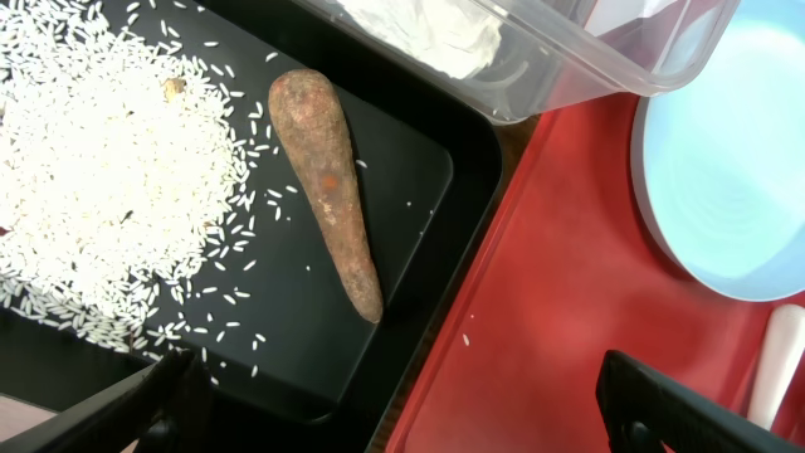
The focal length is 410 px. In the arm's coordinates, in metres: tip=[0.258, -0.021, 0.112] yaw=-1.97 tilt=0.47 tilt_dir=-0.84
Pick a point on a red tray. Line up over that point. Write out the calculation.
Red tray: at (574, 293)
Where the gripper would land: (353, 289)
Error right in the picture ≈ 0.134 m
Error up in the picture ≈ -0.010 m
Picture right, in the arm's axes = (cos(yaw), sin(yaw)) = (cos(-1.97), sin(-1.97)) = (-0.389, -0.921)
Picture up, in the arm's axes = (-sin(yaw), cos(yaw)) = (0.921, -0.389)
Move = error right × picture right + error up × picture up = 0.134 × (-0.389, -0.921) + (-0.010) × (0.921, -0.389) = (-0.061, -0.120) m
Target = tip + move = (0.258, -0.021) + (-0.061, -0.120) = (0.197, -0.141) m
Distance to move = √((-0.061)² + (-0.120)²) = 0.135 m
Lined up before moving (within 0.02 m)? 0.135 ≥ 0.02, so no
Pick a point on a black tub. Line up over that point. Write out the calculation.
Black tub: at (331, 359)
Where the gripper would land: (353, 289)
Error right in the picture ≈ -0.009 m
Error up in the picture ≈ -0.040 m
Picture right, in the arm's axes = (cos(yaw), sin(yaw)) = (cos(-1.97), sin(-1.97)) = (-0.389, -0.921)
Picture up, in the arm's axes = (-sin(yaw), cos(yaw)) = (0.921, -0.389)
Move = error right × picture right + error up × picture up = -0.009 × (-0.389, -0.921) + (-0.040) × (0.921, -0.389) = (-0.033, 0.024) m
Target = tip + move = (0.258, -0.021) + (-0.033, 0.024) = (0.225, 0.003) m
Distance to move = √((-0.033)² + 0.024²) = 0.041 m
Lined up before moving (within 0.02 m)? 0.041 ≥ 0.02, so no
